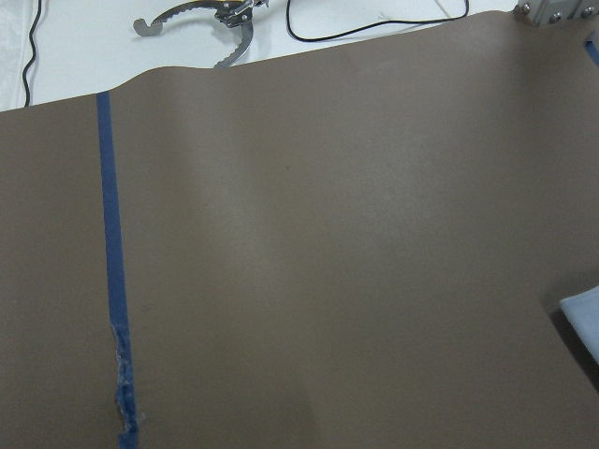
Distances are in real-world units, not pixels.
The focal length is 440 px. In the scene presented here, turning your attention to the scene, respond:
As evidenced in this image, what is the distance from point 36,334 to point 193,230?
0.106 metres

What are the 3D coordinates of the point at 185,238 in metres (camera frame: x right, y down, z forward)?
(-0.073, 0.008, 0.277)

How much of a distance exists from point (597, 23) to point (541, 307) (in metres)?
0.296

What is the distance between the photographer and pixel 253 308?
0.828ft

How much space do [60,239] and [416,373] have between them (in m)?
0.230

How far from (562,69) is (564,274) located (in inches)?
7.61

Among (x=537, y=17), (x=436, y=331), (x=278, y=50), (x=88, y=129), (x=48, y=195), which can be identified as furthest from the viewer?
(x=278, y=50)

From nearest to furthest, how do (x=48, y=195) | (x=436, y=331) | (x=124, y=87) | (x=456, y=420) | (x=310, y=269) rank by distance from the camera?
(x=456, y=420) < (x=436, y=331) < (x=310, y=269) < (x=48, y=195) < (x=124, y=87)

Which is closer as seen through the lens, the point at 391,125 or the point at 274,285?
the point at 274,285

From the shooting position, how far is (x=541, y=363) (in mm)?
234

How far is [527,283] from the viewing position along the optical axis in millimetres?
258

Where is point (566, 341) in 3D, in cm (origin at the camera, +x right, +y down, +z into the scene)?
(14.8, 6.4, 24.0)

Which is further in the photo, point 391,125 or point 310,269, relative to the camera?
point 391,125

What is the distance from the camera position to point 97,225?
11.15 inches

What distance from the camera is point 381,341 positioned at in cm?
24.1

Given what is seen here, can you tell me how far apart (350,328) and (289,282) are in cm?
4.5

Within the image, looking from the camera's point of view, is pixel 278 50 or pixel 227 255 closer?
pixel 227 255

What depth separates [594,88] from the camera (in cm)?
34.5

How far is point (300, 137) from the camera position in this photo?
0.321 m

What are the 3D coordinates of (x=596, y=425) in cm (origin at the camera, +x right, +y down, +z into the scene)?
(14.9, 10.0, 21.7)

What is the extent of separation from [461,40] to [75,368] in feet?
1.254

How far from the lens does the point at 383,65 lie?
36.3cm

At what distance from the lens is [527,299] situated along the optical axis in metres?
0.253
